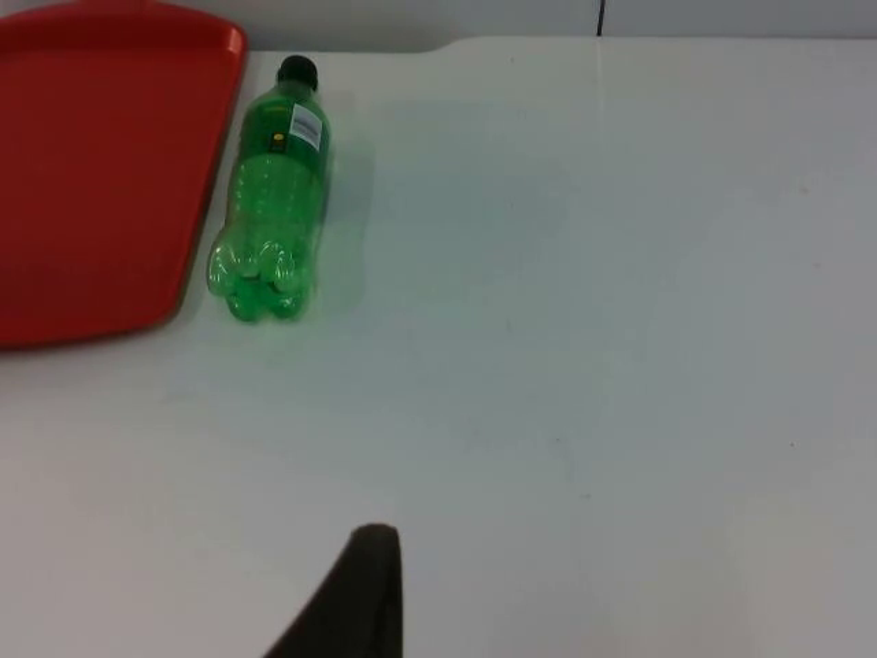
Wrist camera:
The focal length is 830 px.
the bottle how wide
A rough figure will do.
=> 6 centimeters
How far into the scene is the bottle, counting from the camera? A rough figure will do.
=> 49 centimeters
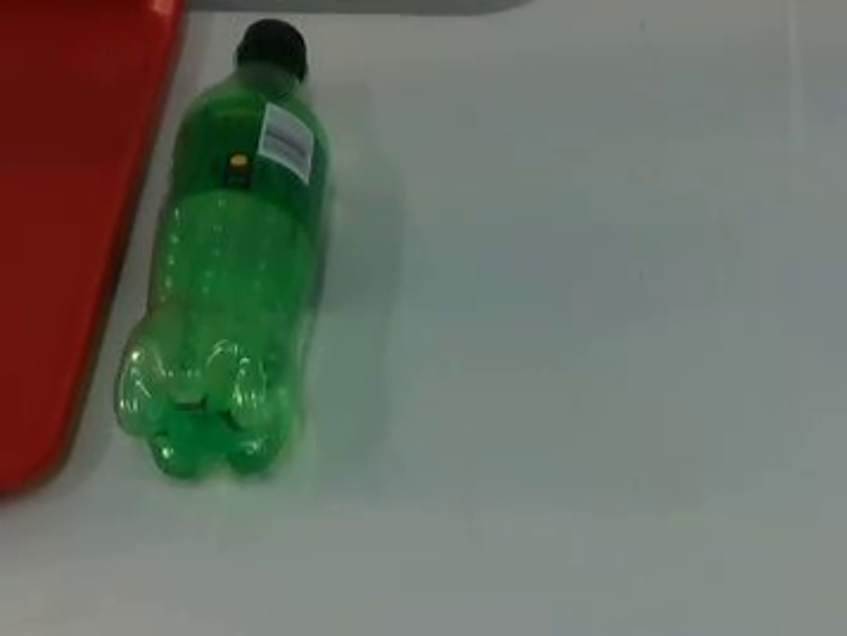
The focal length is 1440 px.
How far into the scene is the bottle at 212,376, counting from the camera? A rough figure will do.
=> 49 centimeters
